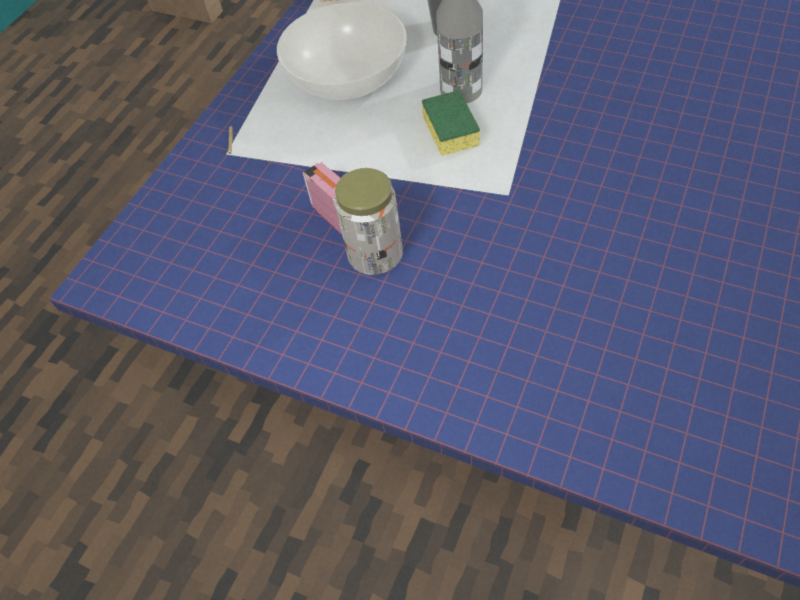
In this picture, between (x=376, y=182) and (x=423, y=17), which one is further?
(x=423, y=17)

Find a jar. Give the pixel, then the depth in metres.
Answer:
(369,220), 0.828 metres

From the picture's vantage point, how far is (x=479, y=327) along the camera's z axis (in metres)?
0.860

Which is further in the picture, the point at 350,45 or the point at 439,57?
the point at 350,45

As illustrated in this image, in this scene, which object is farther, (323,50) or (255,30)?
(255,30)

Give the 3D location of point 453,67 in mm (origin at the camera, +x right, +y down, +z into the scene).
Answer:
(76, -329, 1032)

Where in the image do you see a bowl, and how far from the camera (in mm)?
(342,50), 1166 mm

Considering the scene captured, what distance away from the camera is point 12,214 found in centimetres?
226.1

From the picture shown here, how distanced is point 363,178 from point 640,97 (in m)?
0.474

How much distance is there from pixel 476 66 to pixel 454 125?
0.100 meters

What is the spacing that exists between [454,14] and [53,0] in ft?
8.466

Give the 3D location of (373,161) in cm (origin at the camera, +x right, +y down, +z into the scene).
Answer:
(-3.7, -19.6, 103.2)

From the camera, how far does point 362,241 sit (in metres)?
0.858

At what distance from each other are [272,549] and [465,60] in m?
1.121

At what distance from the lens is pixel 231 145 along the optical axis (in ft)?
3.515

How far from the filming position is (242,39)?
267.1 centimetres

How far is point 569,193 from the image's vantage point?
0.967 m

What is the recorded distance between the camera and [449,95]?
1.048 m

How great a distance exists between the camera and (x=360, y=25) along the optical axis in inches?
45.50
